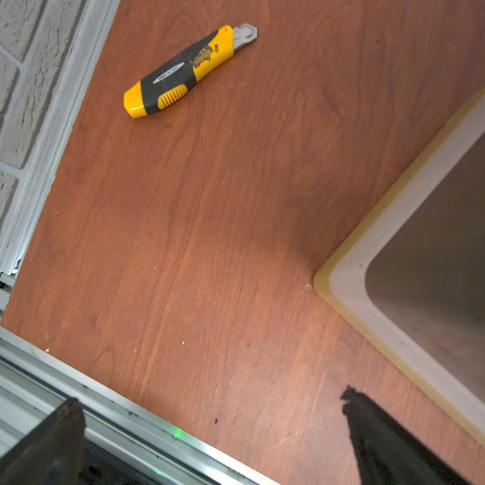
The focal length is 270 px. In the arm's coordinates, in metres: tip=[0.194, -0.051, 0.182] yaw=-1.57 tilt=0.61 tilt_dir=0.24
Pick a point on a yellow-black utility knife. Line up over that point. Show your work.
Yellow-black utility knife: pixel (171, 81)
Where the gripper would land: (247, 327)
Error right in the image ≈ -0.075 m
Error up in the image ≈ 0.237 m
Image right, in the arm's axes = (cos(yaw), sin(yaw)) = (cos(-1.57), sin(-1.57)) = (0.001, -1.000)
Image up, in the arm's axes = (-sin(yaw), cos(yaw)) = (1.000, 0.001)
Move = error right × image right + error up × image up = -0.075 × (0.001, -1.000) + 0.237 × (1.000, 0.001) = (0.237, 0.075) m
Goal = tip + move = (0.194, -0.051) + (0.237, 0.075) = (0.431, 0.024) m
Distance to move = √(0.237² + 0.075²) = 0.249 m
Lined up before the move (within 0.02 m)? 0.249 ≥ 0.02, so no
